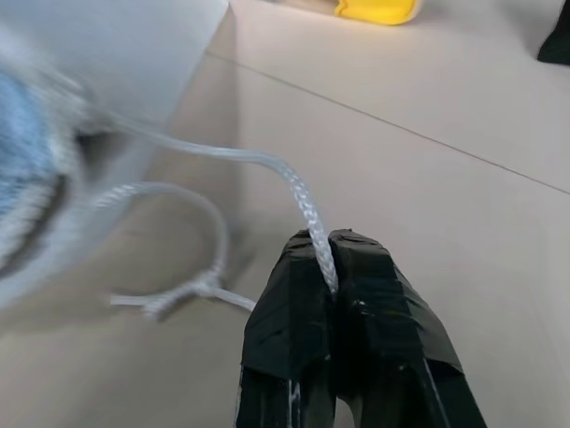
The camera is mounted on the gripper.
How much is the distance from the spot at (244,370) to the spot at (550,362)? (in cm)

My estimate is 11.0 centimetres.

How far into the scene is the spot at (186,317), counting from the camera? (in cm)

The spot at (186,317) sits about 11.2 centimetres away.

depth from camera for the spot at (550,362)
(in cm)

I'd estimate 11.5 centimetres.

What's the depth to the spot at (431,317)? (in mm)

It's 63 millimetres away.

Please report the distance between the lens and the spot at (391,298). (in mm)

Its depth is about 63 millimetres.

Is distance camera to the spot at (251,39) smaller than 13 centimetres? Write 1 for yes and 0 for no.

0

